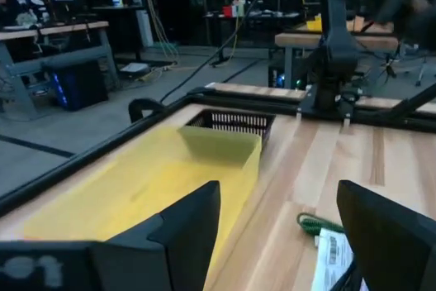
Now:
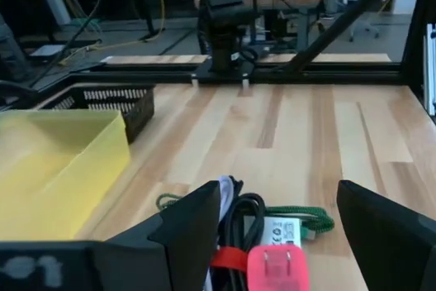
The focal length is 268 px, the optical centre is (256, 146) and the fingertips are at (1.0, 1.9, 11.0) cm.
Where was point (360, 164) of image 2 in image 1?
out of view
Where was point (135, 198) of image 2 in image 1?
[270, 212]
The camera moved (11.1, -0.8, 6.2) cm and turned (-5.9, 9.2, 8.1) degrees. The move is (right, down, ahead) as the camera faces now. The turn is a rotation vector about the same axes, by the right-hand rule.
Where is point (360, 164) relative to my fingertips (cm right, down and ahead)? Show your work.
Same point in image 1: out of view, so can't triangulate
Depth ≈ 33.6 cm
Right of the camera = (x - centre x) · depth / focal length = (360 - 256) · 33.6 / 268 = 13.0 cm
Down from the camera = (y - centre y) · depth / focal length = (164 - 146) · 33.6 / 268 = 2.3 cm
Offset = (right, down, depth) - fingertips = (13.0, 2.3, 33.6) - (1.0, 1.9, 11.0) = (12.0, 0.4, 22.6) cm
If I closed now, would that point be between the fingertips? no
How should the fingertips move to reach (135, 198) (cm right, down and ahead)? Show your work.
Same point in image 1: (270, 212)
Lens distortion: small
Corrected for the turn = (270, 212) rotated by (5.9, -9.2, -8.1) degrees = (234, 184)
Shift in x = 234 - 135 = 99 px
Pixels from centre = 234 - 256 = -22 px
Depth = (focal length · move right - pixels from centre · move ahead) / shift = (268 · 11.1 - (-22) · 6.2) / 99 = (2974.8 - (-136.4)) / 99 = 3111.2 / 99 = 31.4 cm
Right of the camera ≈ -14.3 cm
Down from the camera ≈ 6.2 cm
Offset = (right, down, depth) - fingertips = (-14.3, 6.2, 31.4) - (1.0, 1.9, 11.0) = (-15.3, 4.3, 20.4) cm
If I closed now, would that point be between the fingertips? no
